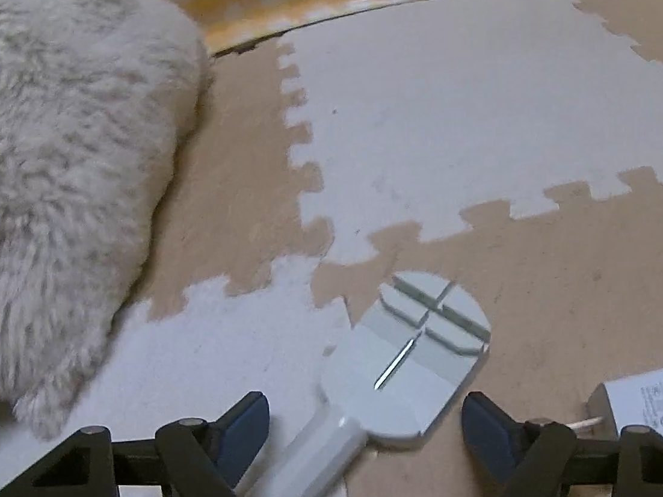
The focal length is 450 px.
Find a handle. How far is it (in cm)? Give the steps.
Pixel: (331, 440)
Edge pixels: (284, 450), (328, 488)
Span in pixels = sqrt((328 - 284)^2 + (488 - 450)^2) = 58 px
Actual span ≈ 2.0 cm
Distance = focal length * actual span / span in pixels = 450 * 2.0 / 58 = 15.5 cm
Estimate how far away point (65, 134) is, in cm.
16.8
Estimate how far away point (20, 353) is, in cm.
15.9
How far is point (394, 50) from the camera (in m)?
0.313
